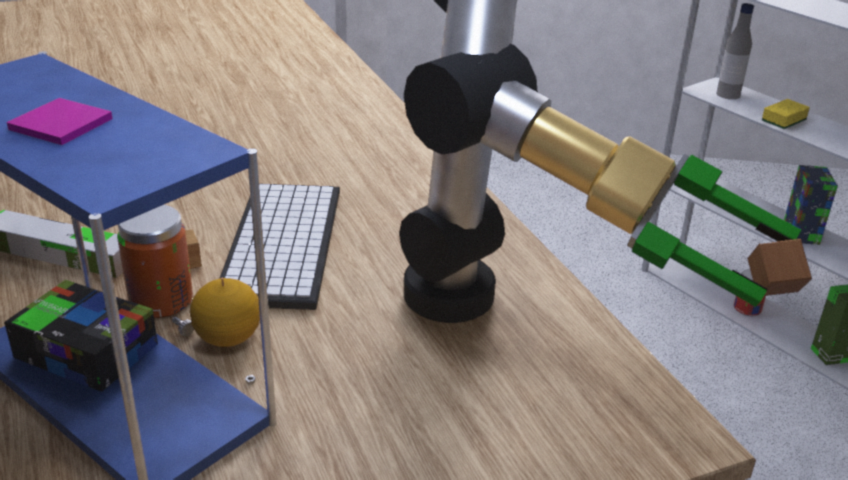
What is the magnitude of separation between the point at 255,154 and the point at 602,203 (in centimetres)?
31.1

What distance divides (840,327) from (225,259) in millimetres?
1619

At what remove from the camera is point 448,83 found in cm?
83.3

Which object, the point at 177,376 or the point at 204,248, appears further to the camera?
the point at 204,248

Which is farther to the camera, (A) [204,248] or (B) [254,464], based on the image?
(A) [204,248]

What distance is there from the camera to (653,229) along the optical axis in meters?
0.81

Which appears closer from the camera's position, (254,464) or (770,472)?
(254,464)

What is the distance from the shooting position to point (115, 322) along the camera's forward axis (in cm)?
74.6

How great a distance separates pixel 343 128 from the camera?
1595 mm

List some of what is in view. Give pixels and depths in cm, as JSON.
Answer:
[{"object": "box", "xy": [53, 242], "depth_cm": 119.1}, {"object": "bolt", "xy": [183, 326], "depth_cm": 107.8}]

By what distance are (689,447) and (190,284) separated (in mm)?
614

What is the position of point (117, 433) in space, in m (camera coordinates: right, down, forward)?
(-0.311, 0.196, 0.928)

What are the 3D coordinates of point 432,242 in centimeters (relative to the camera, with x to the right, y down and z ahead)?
(1.0, 0.3, 107.9)

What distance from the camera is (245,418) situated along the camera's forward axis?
95.2cm

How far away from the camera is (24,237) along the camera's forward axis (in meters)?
1.20

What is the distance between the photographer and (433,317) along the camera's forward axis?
112.3 cm

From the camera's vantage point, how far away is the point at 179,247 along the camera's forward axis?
1.08 metres

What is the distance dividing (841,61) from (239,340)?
2.63m
